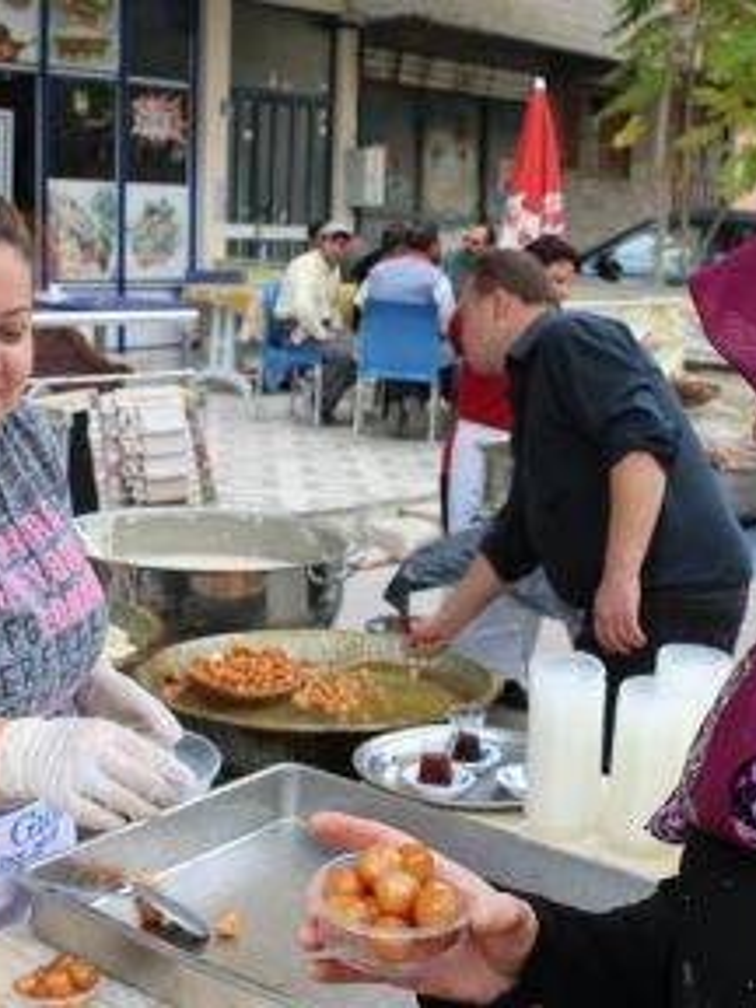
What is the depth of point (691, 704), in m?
2.602
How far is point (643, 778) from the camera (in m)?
2.602
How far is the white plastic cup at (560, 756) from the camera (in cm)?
269.1
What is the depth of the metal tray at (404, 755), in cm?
306.0
